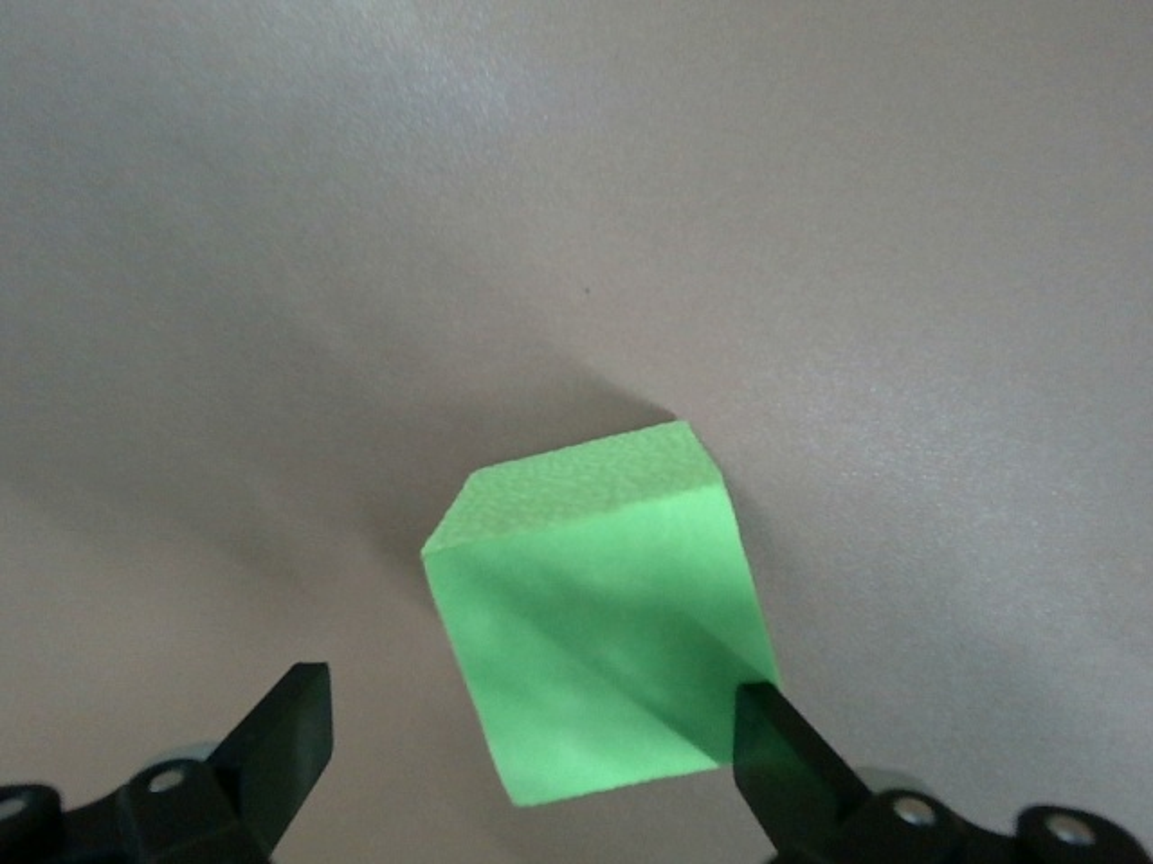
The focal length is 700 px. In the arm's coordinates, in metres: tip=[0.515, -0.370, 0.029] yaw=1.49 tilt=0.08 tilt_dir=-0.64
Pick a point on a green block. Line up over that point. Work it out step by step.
Green block: pixel (586, 566)
Where the gripper would land: (538, 703)
Error right in the picture ≈ 0.014 m
Error up in the picture ≈ 0.043 m
Picture right, in the arm's axes = (cos(yaw), sin(yaw)) = (cos(1.49), sin(1.49)) = (0.081, 0.997)
Picture up, in the arm's axes = (-sin(yaw), cos(yaw)) = (-0.997, 0.081)
Move = error right × picture right + error up × picture up = 0.014 × (0.081, 0.997) + 0.043 × (-0.997, 0.081) = (-0.042, 0.017) m
Goal = tip + move = (0.515, -0.370) + (-0.042, 0.017) = (0.473, -0.353) m
Length of the move = √((-0.042)² + 0.017²) = 0.045 m
Lined up to begin with (within 0.02 m)? 0.045 ≥ 0.02, so no
